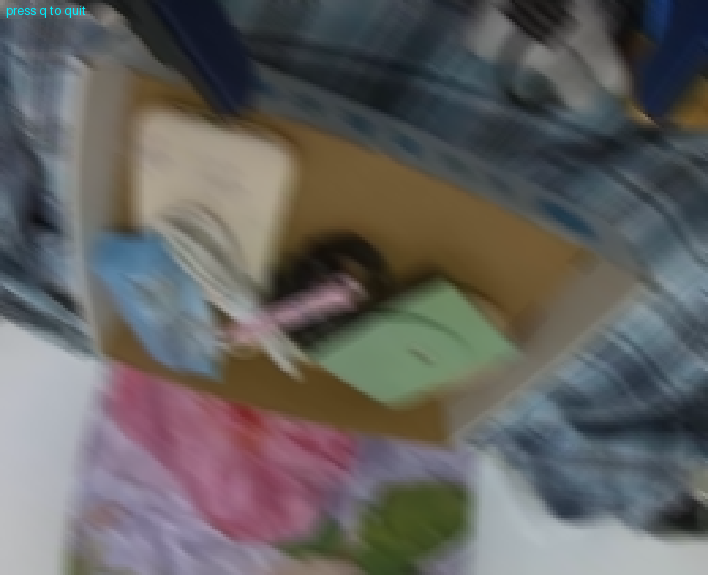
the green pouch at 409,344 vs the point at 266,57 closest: The point at 266,57
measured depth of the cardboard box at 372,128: 149 millimeters
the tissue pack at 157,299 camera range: 202 millimeters
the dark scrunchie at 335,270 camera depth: 206 millimeters
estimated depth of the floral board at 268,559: 267 millimeters
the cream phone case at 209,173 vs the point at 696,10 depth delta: 123 millimeters
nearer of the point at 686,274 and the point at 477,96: The point at 477,96
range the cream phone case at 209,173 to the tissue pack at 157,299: 65 millimeters
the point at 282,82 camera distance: 150 millimeters
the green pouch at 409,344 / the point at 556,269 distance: 85 millimeters
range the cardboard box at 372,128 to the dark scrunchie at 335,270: 74 millimeters
